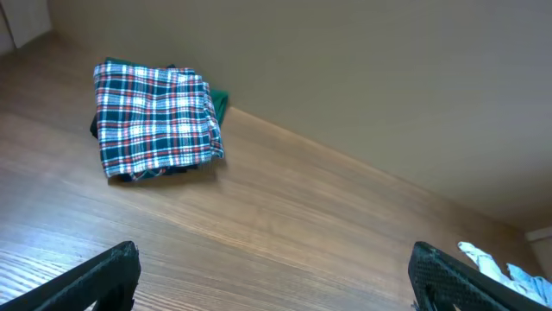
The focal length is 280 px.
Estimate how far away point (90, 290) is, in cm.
7.1
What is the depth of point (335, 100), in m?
0.701
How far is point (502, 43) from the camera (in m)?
0.532
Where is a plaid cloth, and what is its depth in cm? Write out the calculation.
Location: (158, 125)
Edges: (98, 124), (212, 105)
Size in pixels = sqrt((212 - 98)^2 + (124 - 105)^2) = 116 px
Actual size: about 22.7 cm
Depth = focal length * actual size / size in pixels = 280 * 22.7 / 116 = 54.8 cm
